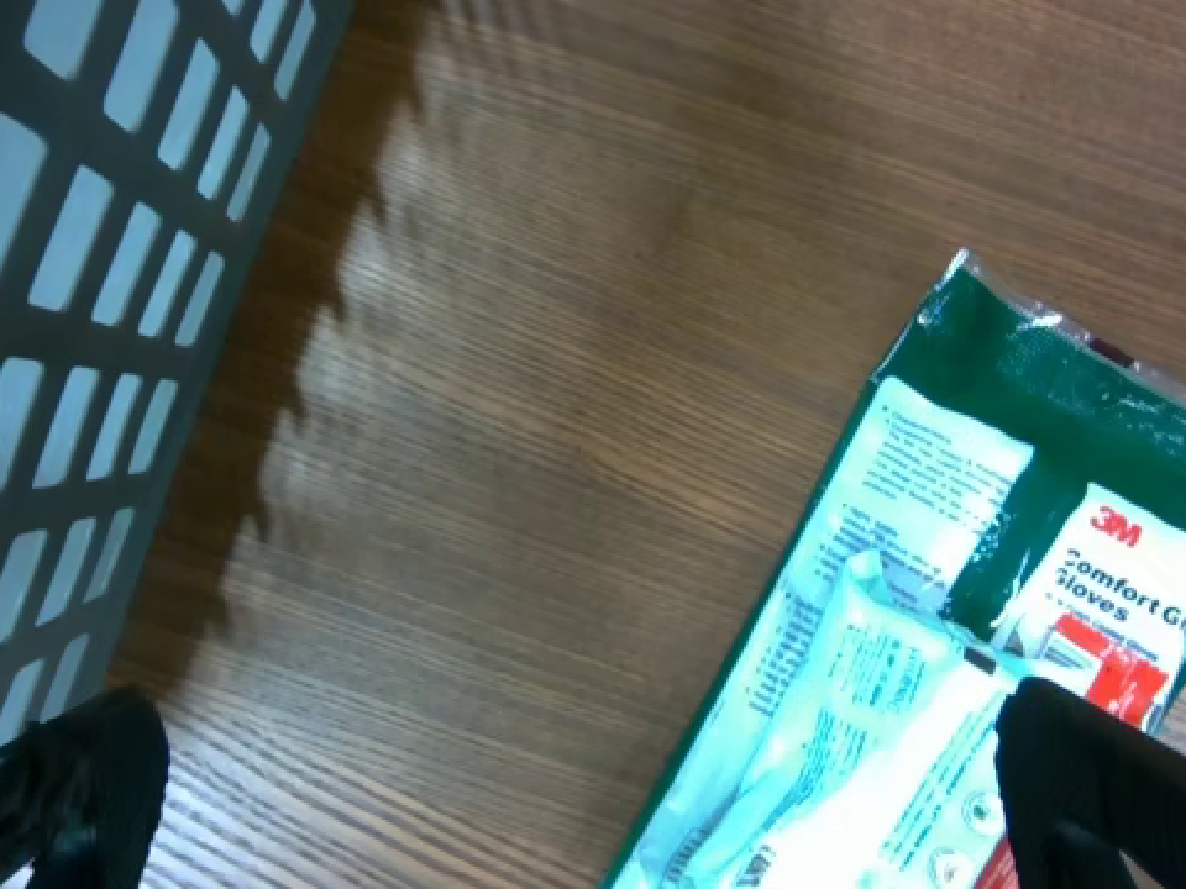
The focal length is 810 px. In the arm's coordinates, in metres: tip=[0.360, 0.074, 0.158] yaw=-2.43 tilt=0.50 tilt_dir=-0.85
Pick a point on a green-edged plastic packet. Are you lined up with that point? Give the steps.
Green-edged plastic packet: pixel (1056, 497)
Going straight down, the gripper lands at: (581, 569)
Error right in the image ~ 0.150 m
Error up in the image ~ 0.025 m
Image right, in the arm's axes = (cos(yaw), sin(yaw)) = (cos(-2.43), sin(-2.43)) = (-0.757, -0.653)
Image up, in the arm's axes = (-sin(yaw), cos(yaw)) = (0.653, -0.757)
Move = error right * image right + error up * image up = 0.150 * (-0.757, -0.653) + 0.025 * (0.653, -0.757) = (-0.097, -0.117) m
Target = tip + move = (0.360, 0.074) + (-0.097, -0.117) = (0.263, -0.043) m
Distance to move = sqrt((-0.097)**2 + (-0.117)**2) = 0.152 m
Lined up (within 0.02 m)? 0.152 >= 0.02, so no
